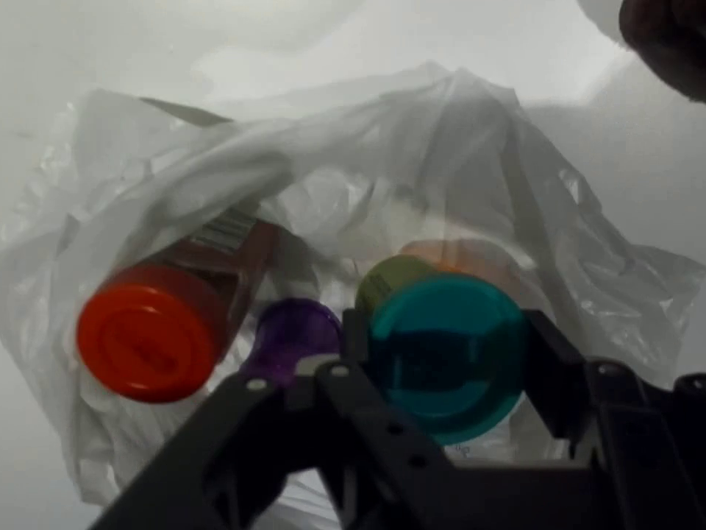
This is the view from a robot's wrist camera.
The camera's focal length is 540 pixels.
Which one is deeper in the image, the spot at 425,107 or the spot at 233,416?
the spot at 425,107
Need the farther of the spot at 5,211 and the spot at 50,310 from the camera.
the spot at 5,211
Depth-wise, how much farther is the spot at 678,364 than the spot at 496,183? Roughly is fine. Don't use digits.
two inches
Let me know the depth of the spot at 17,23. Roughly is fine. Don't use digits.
nine inches
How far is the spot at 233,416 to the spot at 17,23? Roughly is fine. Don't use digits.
nine inches
